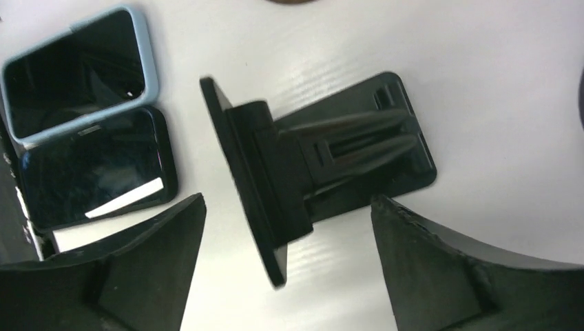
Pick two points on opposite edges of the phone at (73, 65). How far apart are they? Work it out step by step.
Actual span ≈ 7.6 cm
Opposite edges: (62, 33), (94, 121)
Span in the image = sqrt((94 - 62)^2 + (121 - 33)^2) = 94 px
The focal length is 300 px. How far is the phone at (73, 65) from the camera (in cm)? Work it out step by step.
Depth = focal length * actual span / span in the image = 300 * 7.6 / 94 = 24.3 cm
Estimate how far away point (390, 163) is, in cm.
16.9
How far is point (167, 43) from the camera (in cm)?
21.7
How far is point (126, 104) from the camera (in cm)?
21.8
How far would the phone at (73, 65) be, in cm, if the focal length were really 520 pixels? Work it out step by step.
Depth = focal length * actual span / span in the image = 520 * 7.6 / 94 = 42.0 cm
